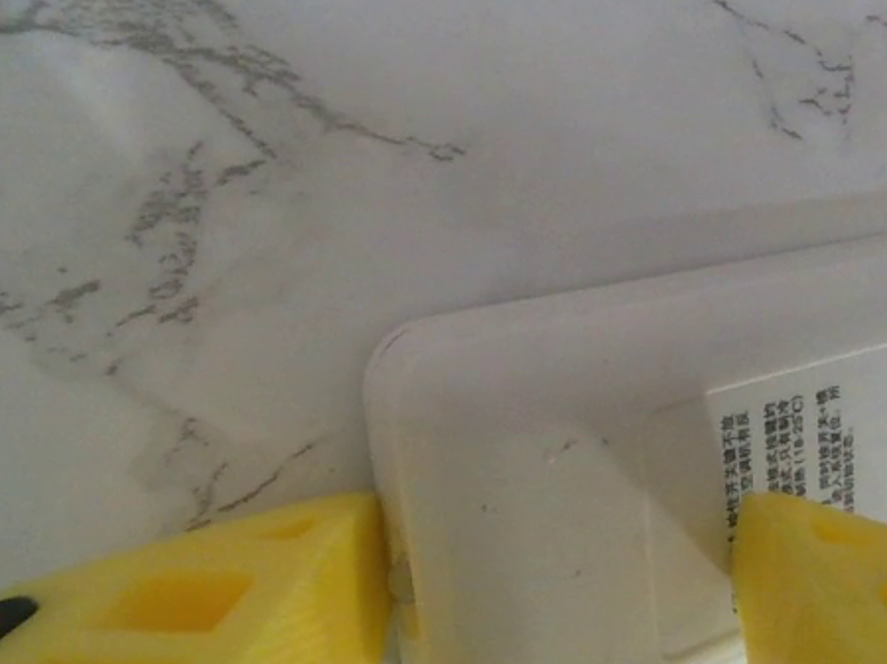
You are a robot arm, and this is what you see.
**Question:** If the photo were rotated 90 degrees clockwise, would the white label at <815, 418> appear below or above the face-down remote control at <578, 450>?
**Answer:** below

**Question:** For a person standing where the camera is and facing the same way, which hand, right or left, is nearer to the face-down remote control at <578, 450>?
**Answer:** right

